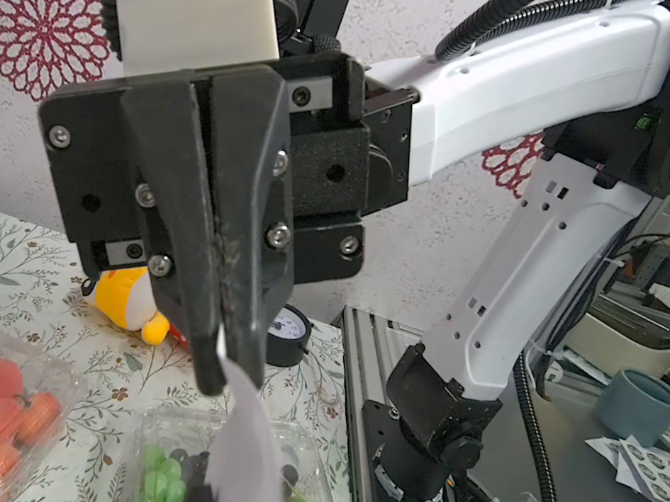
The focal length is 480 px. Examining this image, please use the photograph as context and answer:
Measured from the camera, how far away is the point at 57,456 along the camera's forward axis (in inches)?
15.48

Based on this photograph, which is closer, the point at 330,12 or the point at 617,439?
the point at 330,12

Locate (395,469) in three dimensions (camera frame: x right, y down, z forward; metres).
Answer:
(0.052, 0.200, 0.495)

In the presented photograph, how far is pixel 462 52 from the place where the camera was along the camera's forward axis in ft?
0.927

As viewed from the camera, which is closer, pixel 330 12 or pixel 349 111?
pixel 349 111

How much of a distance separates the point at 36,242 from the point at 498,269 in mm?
614

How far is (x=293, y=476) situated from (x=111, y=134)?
35.5 centimetres

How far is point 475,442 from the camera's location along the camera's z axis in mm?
468

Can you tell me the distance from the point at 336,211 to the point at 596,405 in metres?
0.779

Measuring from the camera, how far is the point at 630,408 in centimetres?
75.6

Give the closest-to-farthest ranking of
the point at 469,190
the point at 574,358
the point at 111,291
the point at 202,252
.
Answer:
1. the point at 202,252
2. the point at 111,291
3. the point at 469,190
4. the point at 574,358

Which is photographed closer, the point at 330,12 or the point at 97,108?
the point at 97,108

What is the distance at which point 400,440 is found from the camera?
0.495m

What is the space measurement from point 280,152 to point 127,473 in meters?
0.404

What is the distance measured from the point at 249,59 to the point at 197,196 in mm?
55

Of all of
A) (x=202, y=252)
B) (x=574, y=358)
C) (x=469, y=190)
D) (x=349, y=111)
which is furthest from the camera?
(x=574, y=358)

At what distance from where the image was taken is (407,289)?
80.9cm

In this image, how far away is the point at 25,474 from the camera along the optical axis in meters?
0.332

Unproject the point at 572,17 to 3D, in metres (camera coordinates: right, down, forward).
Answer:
(0.132, -0.128, 0.312)

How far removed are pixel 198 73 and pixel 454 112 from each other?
18.3cm

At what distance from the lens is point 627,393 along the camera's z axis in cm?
75.7

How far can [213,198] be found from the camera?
9.8 cm

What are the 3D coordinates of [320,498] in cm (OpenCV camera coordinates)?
(-1.6, 18.4, 38.9)
